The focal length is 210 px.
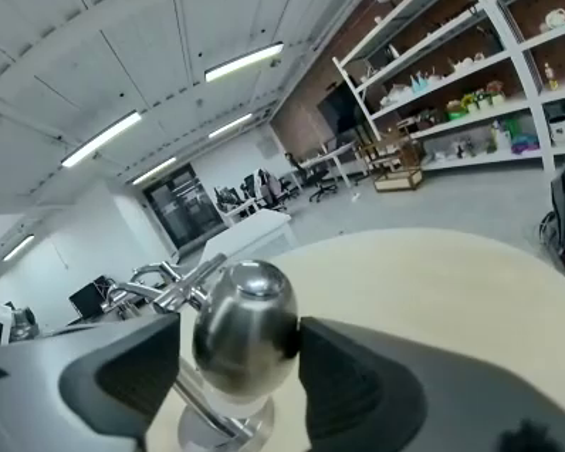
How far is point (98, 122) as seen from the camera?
7.079 feet

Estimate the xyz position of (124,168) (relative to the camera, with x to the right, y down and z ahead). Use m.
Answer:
(-3.757, -1.375, 4.128)

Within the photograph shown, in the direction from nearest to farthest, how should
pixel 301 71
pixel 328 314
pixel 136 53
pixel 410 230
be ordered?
pixel 328 314 → pixel 410 230 → pixel 136 53 → pixel 301 71

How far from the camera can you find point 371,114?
302.8cm

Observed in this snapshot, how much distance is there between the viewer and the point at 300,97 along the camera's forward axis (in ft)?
15.968

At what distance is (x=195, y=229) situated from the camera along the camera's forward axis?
4998 mm

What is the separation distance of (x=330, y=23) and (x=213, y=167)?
3.987 m

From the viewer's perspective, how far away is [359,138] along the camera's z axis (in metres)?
3.795

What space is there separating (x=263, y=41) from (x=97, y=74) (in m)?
2.608

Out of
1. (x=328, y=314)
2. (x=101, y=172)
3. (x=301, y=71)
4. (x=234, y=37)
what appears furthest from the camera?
(x=301, y=71)

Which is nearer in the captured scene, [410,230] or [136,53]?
[410,230]

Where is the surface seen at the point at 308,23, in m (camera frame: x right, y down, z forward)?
(0.610, -3.474, 2.867)

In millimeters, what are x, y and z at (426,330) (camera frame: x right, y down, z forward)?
(212, 150, 275)

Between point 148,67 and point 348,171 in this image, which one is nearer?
point 148,67

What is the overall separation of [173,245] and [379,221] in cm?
467.1

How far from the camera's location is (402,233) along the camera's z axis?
536 millimetres

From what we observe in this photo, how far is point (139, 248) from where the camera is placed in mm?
3960

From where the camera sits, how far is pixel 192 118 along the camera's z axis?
13.630 feet

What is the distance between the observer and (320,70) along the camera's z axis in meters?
3.814

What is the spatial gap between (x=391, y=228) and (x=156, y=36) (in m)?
3.188

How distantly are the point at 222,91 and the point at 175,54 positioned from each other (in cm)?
186.8

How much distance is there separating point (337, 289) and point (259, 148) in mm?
5603
